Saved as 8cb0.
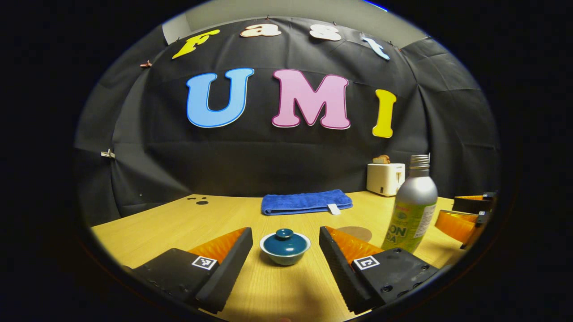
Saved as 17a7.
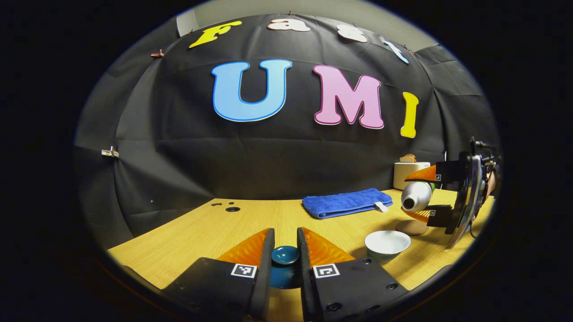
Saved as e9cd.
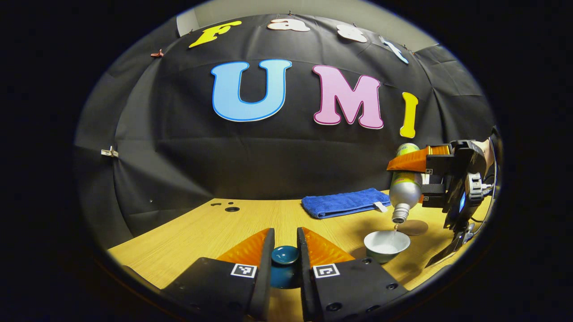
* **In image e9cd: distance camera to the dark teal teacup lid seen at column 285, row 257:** 4 inches
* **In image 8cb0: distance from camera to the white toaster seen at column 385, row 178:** 21 inches
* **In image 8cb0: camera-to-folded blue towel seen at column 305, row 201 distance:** 20 inches
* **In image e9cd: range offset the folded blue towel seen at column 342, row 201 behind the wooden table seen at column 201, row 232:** 8 inches
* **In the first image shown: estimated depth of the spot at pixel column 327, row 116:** 23 inches
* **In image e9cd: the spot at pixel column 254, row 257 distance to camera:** 3 inches
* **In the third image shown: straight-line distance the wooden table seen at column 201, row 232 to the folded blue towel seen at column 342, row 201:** 18 inches
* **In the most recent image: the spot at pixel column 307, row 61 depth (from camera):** 18 inches
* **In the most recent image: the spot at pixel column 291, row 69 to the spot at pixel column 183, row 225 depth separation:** 7 inches
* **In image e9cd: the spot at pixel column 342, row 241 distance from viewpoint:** 10 inches
